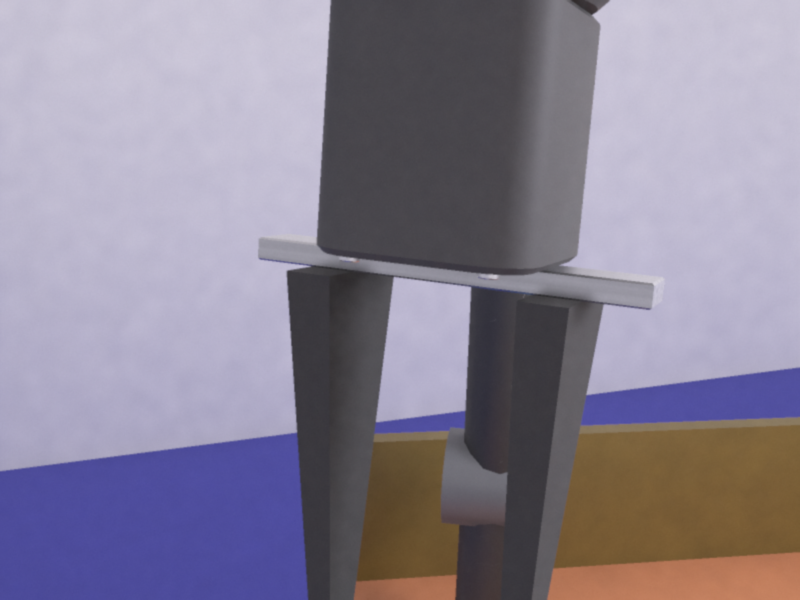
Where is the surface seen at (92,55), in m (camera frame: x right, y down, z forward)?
(-0.875, -0.696, 2.743)

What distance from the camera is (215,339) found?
310.5cm

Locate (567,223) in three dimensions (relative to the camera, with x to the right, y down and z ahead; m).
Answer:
(0.040, -0.018, 0.229)

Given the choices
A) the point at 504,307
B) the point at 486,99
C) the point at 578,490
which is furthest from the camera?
the point at 578,490

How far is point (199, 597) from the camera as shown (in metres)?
2.328

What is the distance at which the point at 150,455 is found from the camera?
3.089 meters

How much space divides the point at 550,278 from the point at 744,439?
0.862 meters

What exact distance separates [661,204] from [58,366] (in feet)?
7.309

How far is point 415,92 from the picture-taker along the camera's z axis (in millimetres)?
205

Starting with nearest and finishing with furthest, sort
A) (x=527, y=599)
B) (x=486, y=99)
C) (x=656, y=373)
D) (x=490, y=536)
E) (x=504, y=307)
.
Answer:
(x=486, y=99) < (x=527, y=599) < (x=504, y=307) < (x=490, y=536) < (x=656, y=373)

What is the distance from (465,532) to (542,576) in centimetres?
57.5

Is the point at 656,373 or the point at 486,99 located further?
the point at 656,373

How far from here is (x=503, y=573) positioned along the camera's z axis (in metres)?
0.230

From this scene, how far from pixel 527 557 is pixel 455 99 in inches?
4.20

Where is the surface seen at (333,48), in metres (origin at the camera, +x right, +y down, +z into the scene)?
(-0.015, -0.056, 0.214)

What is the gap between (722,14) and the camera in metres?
3.541

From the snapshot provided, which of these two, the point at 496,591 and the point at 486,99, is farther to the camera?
the point at 496,591

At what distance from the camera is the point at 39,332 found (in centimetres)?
288.5

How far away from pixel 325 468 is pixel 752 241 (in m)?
3.919

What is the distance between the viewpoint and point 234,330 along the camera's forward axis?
10.244 ft

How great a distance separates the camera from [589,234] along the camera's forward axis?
3563 mm

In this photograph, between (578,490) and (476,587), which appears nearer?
(476,587)
